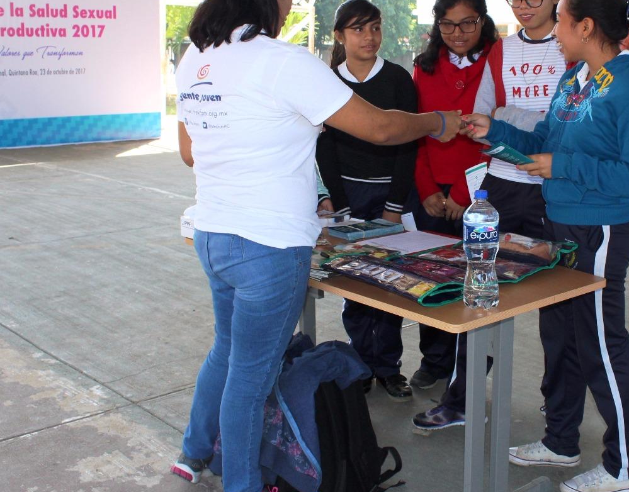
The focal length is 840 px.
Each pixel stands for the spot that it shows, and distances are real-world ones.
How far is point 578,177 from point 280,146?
2.87ft

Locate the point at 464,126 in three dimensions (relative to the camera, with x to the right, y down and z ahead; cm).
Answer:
(47, -38, 265)

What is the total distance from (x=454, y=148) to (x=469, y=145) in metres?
0.06

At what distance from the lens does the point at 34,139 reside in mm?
11635

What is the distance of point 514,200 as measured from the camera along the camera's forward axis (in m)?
3.00

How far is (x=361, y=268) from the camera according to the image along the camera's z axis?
2448 millimetres

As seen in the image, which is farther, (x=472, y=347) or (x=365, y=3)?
(x=365, y=3)

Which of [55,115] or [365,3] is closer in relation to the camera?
[365,3]

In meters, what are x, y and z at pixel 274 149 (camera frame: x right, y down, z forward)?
(-0.10, -0.25, 2.16)

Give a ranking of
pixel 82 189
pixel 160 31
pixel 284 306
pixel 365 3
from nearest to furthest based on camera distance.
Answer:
pixel 284 306
pixel 365 3
pixel 82 189
pixel 160 31

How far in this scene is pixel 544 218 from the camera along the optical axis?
2.90 metres

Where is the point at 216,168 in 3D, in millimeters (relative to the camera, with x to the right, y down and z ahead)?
(-260, -206, 2241)

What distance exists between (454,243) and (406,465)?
30.9 inches

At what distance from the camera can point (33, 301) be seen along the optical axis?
15.5 ft

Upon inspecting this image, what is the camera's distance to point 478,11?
10.3 ft

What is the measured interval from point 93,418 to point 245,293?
1.33 meters

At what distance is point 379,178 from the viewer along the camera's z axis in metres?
3.40

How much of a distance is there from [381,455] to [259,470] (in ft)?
1.45

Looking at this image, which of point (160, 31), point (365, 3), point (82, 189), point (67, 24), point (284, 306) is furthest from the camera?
point (160, 31)

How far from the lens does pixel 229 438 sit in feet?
7.85

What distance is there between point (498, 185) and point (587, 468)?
3.32 ft

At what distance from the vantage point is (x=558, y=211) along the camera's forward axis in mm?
2593
